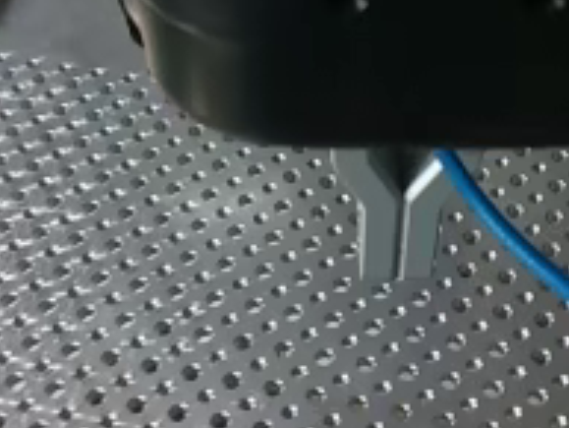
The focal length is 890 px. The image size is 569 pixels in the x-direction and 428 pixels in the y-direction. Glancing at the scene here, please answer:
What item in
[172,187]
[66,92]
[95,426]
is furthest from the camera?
[66,92]

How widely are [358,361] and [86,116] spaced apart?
0.21 metres

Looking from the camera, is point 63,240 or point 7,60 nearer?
point 63,240

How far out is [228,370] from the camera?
16.68 inches

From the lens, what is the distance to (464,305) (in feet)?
1.44

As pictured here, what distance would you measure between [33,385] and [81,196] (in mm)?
107

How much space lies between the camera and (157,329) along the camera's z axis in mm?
441

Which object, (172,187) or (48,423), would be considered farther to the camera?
(172,187)

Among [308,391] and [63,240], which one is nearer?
[308,391]

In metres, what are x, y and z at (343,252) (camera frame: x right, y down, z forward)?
(0.030, 0.020, 0.459)

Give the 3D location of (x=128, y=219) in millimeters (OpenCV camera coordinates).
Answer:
(-82, 3, 474)

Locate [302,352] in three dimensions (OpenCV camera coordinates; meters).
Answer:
(0.008, 0.066, 0.426)

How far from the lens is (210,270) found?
0.45 metres

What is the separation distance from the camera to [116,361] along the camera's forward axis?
43.6cm

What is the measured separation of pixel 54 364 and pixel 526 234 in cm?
24.2

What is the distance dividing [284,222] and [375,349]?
8.6 cm

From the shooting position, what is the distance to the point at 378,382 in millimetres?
416

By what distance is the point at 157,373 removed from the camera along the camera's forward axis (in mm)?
426

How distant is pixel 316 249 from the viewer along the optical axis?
0.46 meters

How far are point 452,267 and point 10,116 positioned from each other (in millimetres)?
263

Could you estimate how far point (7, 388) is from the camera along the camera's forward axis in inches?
16.83

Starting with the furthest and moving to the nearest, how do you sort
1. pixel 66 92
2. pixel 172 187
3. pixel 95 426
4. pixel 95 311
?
pixel 66 92
pixel 172 187
pixel 95 311
pixel 95 426

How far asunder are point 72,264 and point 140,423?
0.10m
